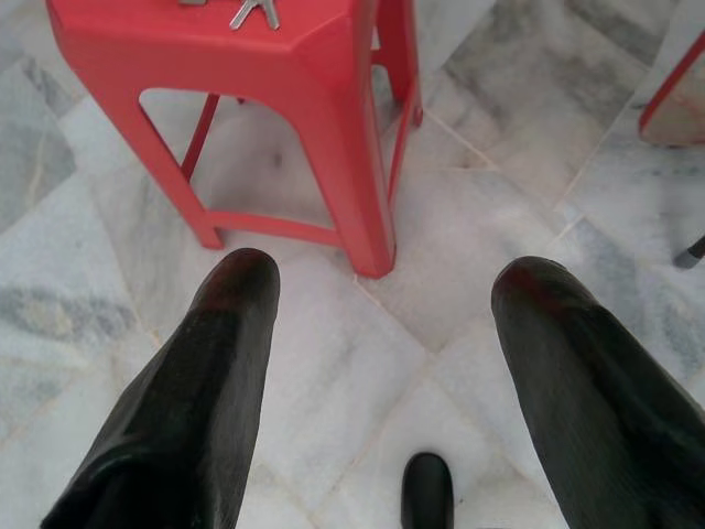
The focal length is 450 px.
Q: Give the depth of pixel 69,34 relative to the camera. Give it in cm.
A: 34.6 centimeters or so.
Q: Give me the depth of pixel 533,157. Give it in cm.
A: It's 75.1 centimeters away.
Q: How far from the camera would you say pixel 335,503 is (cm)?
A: Somewhere near 61.6 centimeters.
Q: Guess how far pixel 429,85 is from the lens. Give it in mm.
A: That's 816 millimeters.
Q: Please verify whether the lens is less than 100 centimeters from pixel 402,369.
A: yes
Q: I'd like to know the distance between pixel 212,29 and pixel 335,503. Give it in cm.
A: Looks like 58.5 centimeters.
